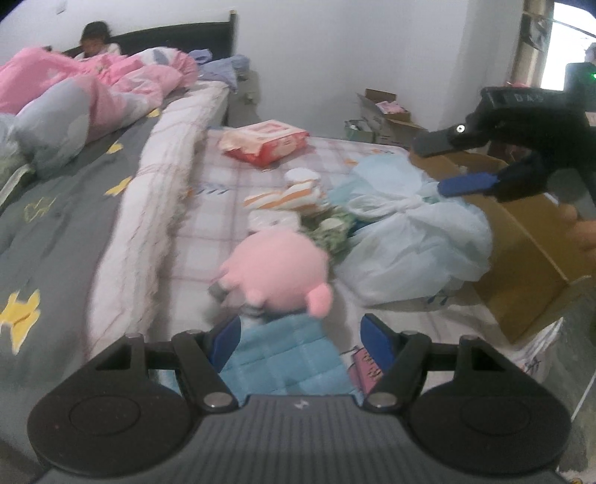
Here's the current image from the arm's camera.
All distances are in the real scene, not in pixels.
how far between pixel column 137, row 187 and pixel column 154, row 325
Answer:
184 mm
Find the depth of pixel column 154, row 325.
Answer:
I'd estimate 231 mm.
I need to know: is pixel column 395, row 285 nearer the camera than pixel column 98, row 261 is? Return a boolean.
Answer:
false
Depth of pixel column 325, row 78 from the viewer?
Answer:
Approximately 1712 mm.
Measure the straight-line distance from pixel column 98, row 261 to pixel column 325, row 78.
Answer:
Around 2004 mm.
